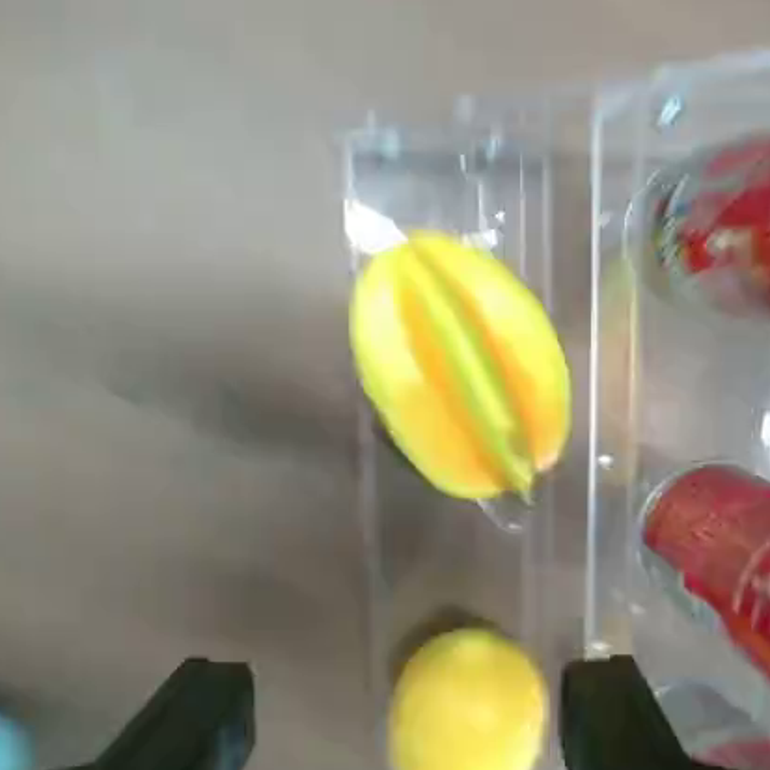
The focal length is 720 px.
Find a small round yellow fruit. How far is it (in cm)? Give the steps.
Pixel: (468, 726)
Endpoints: (393, 688), (537, 760)
Apparent span = sqrt((537 - 393)^2 + (760 - 688)^2) = 161 px
Real span ≈ 6.8 cm
Distance from the camera = focal length * real span / apparent span = 720 * 6.8 / 161 = 30.4 cm
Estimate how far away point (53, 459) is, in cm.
28.1
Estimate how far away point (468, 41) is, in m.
0.28
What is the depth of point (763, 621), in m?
0.19
